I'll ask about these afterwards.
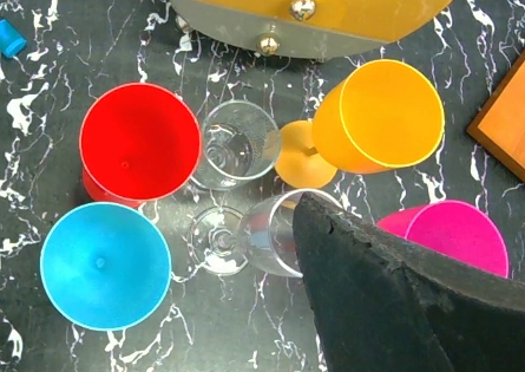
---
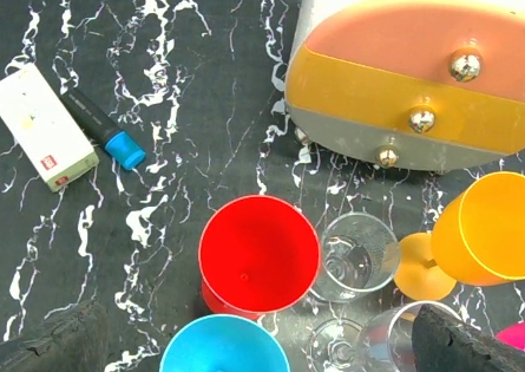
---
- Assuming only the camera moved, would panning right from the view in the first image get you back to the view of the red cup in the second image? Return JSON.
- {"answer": "no"}
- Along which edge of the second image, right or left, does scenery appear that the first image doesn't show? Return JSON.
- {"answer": "left"}
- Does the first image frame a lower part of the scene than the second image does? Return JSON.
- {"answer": "yes"}
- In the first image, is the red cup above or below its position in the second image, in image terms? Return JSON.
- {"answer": "above"}
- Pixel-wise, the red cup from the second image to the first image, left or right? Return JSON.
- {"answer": "left"}
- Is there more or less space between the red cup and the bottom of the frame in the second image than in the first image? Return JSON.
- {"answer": "less"}
